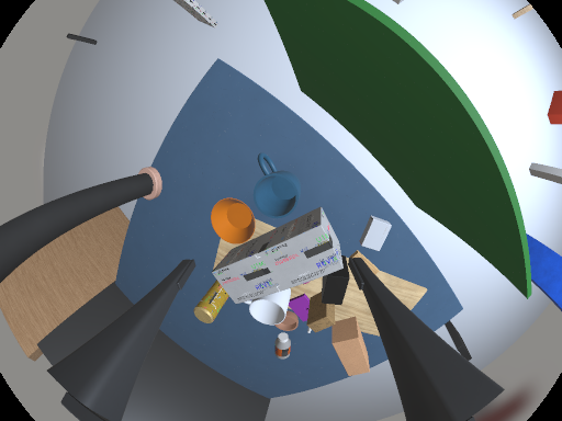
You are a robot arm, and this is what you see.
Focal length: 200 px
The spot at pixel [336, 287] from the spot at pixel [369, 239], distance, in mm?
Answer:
119
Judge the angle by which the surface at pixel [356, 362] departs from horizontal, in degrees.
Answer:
0
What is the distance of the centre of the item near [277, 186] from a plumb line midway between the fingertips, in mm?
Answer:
45
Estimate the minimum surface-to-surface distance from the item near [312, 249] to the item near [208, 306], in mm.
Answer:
61
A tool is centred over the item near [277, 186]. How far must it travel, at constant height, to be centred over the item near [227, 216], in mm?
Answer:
125
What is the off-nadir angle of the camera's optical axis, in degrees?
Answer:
20
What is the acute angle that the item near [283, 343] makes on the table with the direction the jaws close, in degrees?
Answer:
87
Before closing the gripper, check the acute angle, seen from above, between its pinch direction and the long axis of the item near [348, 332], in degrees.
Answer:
67
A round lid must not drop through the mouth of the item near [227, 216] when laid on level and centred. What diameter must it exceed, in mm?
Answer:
99
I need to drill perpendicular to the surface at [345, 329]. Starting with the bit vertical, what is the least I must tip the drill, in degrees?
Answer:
90
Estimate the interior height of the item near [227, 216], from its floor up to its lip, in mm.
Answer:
38
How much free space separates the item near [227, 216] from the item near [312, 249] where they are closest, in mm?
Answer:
12
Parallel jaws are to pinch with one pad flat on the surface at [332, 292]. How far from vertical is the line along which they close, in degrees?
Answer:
0
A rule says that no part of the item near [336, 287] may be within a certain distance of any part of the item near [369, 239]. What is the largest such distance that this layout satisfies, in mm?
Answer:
46
